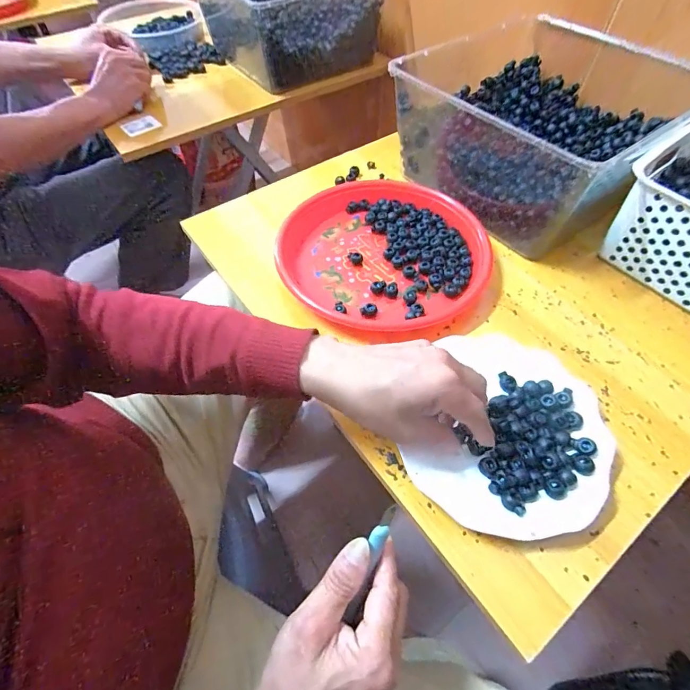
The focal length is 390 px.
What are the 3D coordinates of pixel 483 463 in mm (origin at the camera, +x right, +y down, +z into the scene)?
(121, 103, 344)

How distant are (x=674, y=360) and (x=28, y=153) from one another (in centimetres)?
93.6

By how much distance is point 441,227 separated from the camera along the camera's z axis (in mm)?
519

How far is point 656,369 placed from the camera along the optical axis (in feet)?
1.34

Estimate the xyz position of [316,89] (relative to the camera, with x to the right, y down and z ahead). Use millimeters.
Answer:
(-60, -530, 816)

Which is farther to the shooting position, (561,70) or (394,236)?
(561,70)

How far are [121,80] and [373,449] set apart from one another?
76.7cm

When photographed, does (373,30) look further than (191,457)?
Yes

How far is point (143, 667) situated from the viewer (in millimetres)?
328

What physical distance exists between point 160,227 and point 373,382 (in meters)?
0.71

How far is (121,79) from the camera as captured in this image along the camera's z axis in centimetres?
68.5

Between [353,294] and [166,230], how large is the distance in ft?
1.80

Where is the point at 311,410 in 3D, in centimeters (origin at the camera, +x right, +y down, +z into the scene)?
(-7.9, 15.6, 93.5)

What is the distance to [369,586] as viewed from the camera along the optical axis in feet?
0.91

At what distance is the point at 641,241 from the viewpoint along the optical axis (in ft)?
1.45

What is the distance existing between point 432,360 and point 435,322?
132mm

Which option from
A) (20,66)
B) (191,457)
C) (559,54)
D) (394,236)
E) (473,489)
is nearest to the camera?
(473,489)

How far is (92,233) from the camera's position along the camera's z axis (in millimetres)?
767

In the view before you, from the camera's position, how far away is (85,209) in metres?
0.75

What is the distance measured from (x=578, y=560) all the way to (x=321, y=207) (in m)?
0.47

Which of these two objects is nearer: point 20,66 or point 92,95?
point 92,95

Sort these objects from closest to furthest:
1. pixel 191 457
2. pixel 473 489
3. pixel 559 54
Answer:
pixel 473 489, pixel 191 457, pixel 559 54

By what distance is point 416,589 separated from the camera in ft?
2.47
